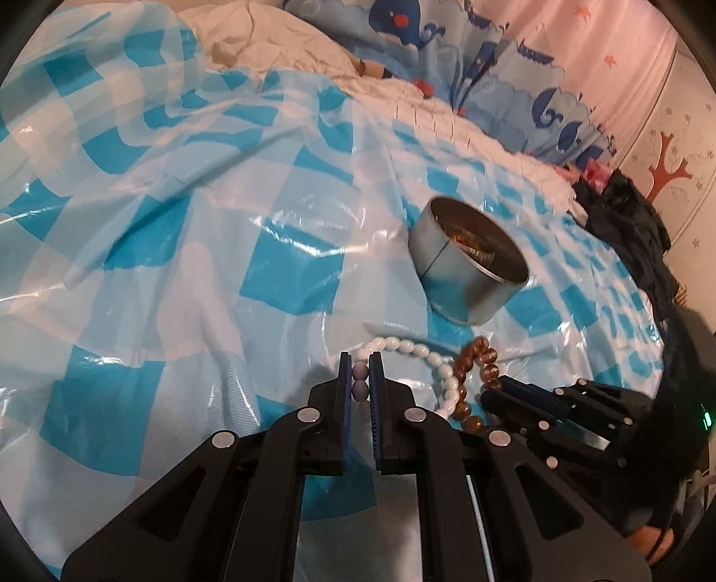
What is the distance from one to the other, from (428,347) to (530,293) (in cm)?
14.7

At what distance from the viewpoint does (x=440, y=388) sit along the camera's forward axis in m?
0.147

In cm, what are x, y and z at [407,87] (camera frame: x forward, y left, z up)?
(73.5, -17.5, 69.2)

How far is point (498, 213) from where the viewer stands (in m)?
0.383

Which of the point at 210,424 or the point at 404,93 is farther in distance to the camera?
the point at 404,93

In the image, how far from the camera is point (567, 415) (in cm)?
11.8

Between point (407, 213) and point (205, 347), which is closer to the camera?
point (205, 347)

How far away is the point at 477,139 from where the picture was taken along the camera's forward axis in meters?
0.658

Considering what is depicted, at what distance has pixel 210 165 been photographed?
0.482 feet

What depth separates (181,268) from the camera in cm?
11.0

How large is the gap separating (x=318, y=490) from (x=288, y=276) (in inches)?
4.44

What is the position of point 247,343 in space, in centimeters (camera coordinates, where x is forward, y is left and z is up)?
(12.2, 5.1, -2.4)

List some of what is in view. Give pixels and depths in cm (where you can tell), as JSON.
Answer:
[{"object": "white bead bracelet", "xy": [415, 353]}, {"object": "blue-and-white checked plastic cloth", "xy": [223, 223], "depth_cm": 14.7}, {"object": "whale-print curtain", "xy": [447, 40]}, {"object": "round silver tin", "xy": [470, 259]}]

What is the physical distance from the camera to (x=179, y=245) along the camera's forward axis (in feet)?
0.391

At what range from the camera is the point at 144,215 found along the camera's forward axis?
0.120m

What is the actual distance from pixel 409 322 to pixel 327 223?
0.084 meters

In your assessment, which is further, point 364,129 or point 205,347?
point 364,129

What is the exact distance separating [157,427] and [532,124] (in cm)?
127.6
